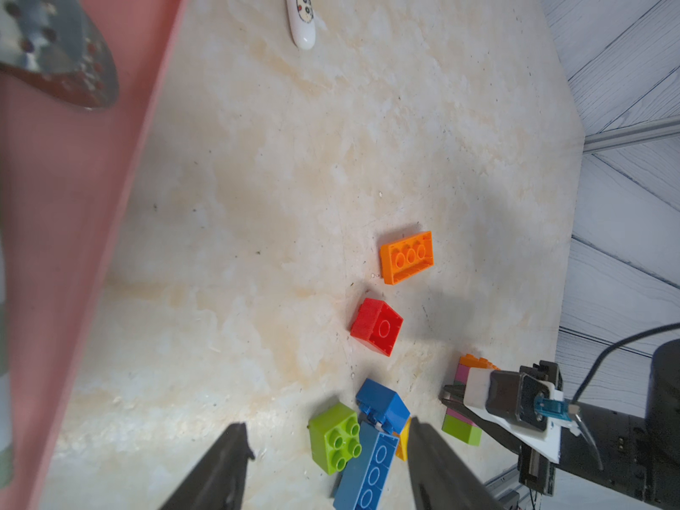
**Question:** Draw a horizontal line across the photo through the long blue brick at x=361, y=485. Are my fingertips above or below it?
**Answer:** The fingertips appear above the long blue brick at x=361, y=485 in the photo.

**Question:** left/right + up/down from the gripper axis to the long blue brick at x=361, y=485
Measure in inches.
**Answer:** Shift 1.2 in to the right and 5.7 in down.

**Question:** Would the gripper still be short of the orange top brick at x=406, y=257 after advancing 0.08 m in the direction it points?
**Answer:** yes

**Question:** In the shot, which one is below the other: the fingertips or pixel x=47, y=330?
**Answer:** In the shot, the fingertips are below pixel x=47, y=330.

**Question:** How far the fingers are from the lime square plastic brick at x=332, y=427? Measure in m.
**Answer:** roughly 0.115 m

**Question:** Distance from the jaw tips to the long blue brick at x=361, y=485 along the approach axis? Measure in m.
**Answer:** Estimated 0.061 m.

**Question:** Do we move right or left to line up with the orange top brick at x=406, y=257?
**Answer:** That's right.

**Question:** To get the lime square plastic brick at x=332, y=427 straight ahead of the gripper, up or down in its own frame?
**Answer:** Shift down.

